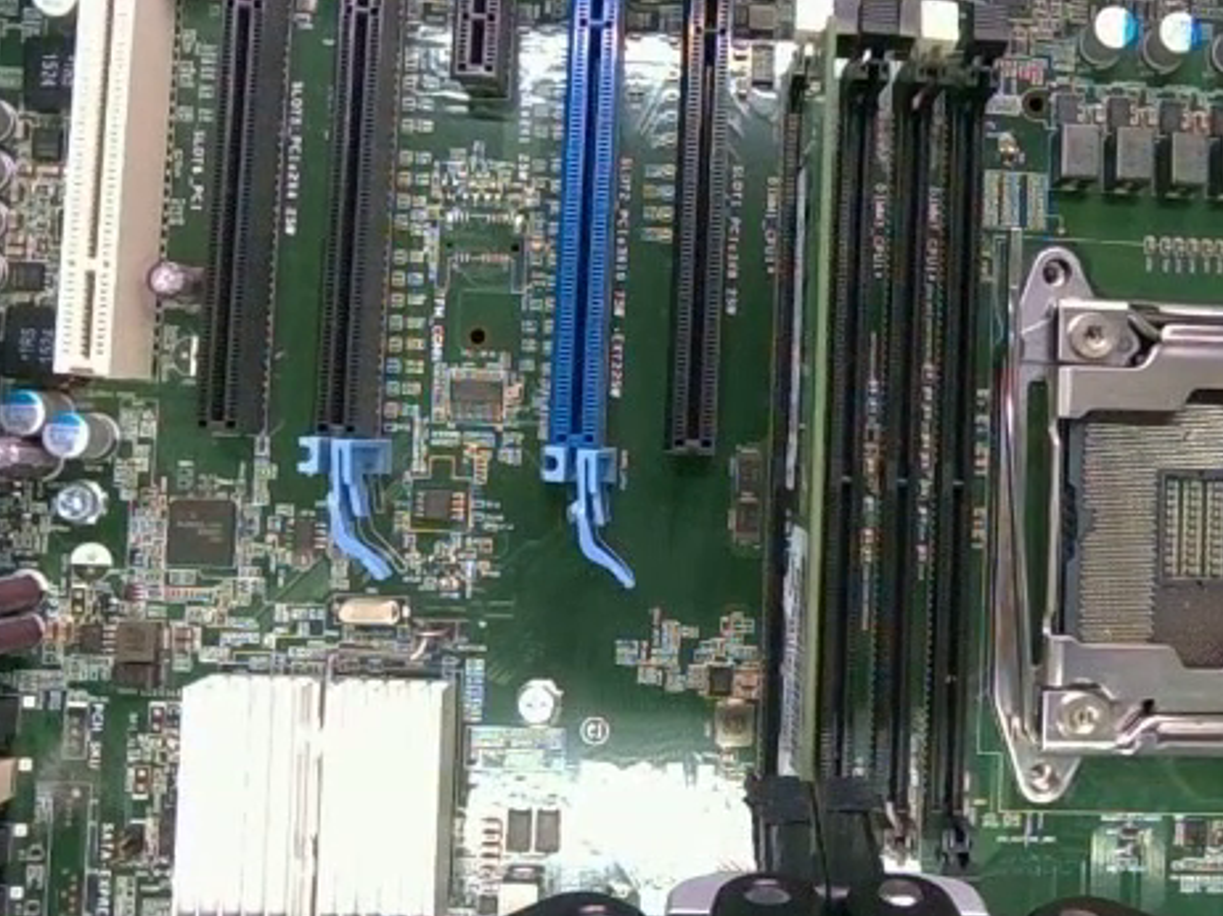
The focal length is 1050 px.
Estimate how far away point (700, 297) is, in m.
0.193
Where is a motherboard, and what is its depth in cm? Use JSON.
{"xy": [623, 303], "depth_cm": 19.4}
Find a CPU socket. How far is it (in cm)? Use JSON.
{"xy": [1200, 554], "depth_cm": 19.7}
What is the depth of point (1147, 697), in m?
0.193
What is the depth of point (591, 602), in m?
0.192
